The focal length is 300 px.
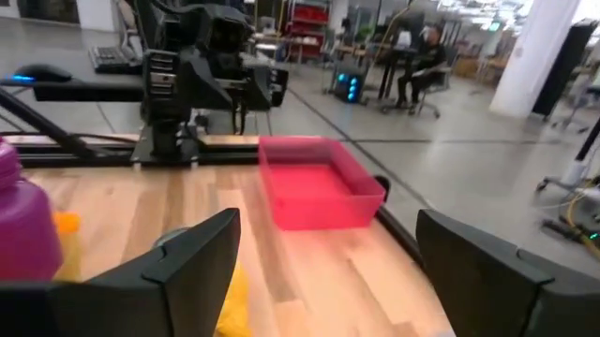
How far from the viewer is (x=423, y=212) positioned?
0.102 meters

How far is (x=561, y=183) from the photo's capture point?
9.192 feet

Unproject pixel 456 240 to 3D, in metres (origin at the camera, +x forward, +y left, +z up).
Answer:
(0.083, -0.043, -0.019)

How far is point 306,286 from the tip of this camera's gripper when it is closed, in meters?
0.307

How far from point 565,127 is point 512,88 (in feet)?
3.940

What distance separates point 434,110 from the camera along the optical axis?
502.3 centimetres

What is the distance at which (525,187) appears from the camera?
2.880 metres

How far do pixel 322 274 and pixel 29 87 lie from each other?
923mm

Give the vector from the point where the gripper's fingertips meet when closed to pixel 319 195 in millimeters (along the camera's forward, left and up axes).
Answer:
(489, -27, -32)

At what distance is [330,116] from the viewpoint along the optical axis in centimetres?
422.2

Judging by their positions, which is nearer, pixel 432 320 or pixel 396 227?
pixel 432 320

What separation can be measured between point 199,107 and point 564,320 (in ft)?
1.133

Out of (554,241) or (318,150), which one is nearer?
(318,150)

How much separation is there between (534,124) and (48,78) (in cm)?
644.2

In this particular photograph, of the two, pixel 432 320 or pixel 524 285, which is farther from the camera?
pixel 432 320

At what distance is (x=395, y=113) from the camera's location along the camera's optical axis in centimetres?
481.7

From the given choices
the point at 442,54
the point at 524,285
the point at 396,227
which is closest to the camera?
the point at 524,285

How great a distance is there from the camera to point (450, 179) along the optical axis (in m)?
2.837

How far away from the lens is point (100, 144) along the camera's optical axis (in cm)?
63.3

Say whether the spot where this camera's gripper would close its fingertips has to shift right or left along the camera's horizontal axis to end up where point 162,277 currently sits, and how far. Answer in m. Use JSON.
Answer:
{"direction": "left", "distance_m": 0.038}

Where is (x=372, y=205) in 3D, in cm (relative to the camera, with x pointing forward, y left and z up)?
(50.2, -12.0, -6.0)

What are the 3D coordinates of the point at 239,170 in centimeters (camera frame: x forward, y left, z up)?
(65.3, 13.0, -0.3)

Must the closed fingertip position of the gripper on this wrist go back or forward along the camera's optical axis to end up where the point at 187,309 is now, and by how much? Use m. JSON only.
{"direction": "back", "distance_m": 0.041}

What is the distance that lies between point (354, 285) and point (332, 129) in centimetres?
332.6

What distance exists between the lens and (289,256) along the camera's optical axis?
434mm

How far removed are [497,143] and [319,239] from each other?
173.96 inches

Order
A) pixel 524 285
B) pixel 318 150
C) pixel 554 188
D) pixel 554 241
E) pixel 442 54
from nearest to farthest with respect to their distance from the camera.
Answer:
pixel 524 285 → pixel 318 150 → pixel 554 241 → pixel 554 188 → pixel 442 54
